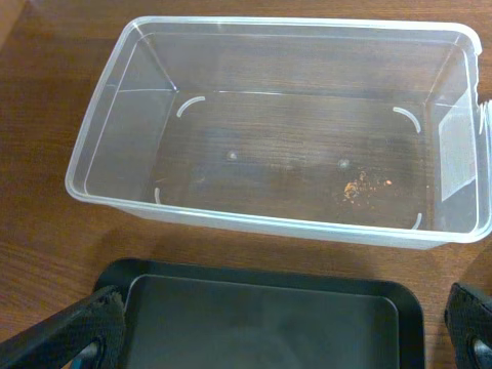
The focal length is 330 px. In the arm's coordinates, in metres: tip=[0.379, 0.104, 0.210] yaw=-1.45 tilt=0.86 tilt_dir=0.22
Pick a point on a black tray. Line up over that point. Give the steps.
Black tray: at (215, 318)
Spot straight below the gripper: (313, 318)
Offset right in the picture ≈ -0.089 m
Offset up in the picture ≈ 0.000 m
Picture right, in the arm's axes = (cos(yaw), sin(yaw)) = (cos(-1.45), sin(-1.45)) = (0.121, -0.993)
Picture up, in the arm's axes = (-sin(yaw), cos(yaw)) = (0.993, 0.121)
Move = offset right × picture right + offset up × picture up = -0.089 × (0.121, -0.993) + 0.000 × (0.993, 0.121) = (-0.011, 0.088) m
Target = tip + move = (0.379, 0.104) + (-0.011, 0.088) = (0.368, 0.192) m
Length of the move = √((-0.011)² + 0.088²) = 0.089 m
Lined up before moving (within 0.02 m)? 0.089 ≥ 0.02, so no
